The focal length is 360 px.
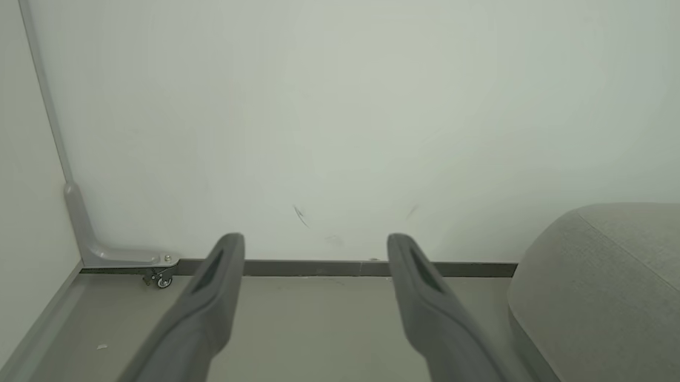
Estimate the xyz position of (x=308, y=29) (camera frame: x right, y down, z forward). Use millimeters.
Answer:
(-59, -302, 694)

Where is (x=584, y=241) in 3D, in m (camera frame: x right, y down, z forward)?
(0.396, 0.082, 0.586)

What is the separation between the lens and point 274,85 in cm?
73.2

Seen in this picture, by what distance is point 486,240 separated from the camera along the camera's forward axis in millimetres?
968

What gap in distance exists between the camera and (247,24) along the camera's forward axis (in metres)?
0.679

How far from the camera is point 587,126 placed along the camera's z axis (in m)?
0.849

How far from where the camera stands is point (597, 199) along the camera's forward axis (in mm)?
943

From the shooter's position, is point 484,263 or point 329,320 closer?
point 329,320

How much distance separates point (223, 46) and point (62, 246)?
524 millimetres

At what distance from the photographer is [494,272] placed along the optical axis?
1012 mm

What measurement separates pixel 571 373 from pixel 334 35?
2.332ft

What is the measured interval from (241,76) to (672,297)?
2.498 feet

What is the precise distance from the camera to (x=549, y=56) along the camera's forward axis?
76.3cm

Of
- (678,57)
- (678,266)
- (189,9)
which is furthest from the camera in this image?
(678,57)

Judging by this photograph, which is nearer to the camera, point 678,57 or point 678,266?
point 678,266

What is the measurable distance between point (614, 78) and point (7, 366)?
4.184ft

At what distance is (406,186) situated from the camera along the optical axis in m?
0.867

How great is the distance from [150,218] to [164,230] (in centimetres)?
4.4

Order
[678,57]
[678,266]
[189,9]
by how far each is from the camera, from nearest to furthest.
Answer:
1. [678,266]
2. [189,9]
3. [678,57]

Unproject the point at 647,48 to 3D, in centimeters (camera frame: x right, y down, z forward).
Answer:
(63.7, -29.7, 76.8)

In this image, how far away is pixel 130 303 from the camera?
767 millimetres

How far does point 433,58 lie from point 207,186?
1.808ft

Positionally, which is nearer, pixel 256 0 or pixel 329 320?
pixel 256 0
